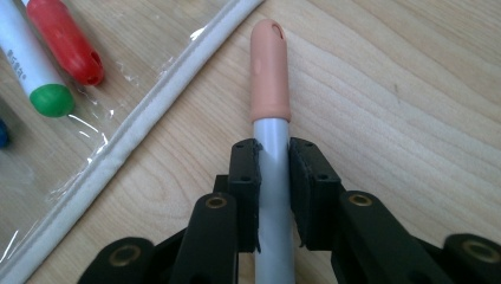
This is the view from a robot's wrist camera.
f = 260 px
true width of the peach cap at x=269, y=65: 1.3 cm.
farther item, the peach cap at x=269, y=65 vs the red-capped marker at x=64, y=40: The red-capped marker.
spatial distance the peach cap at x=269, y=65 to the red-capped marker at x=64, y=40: 9.5 cm.
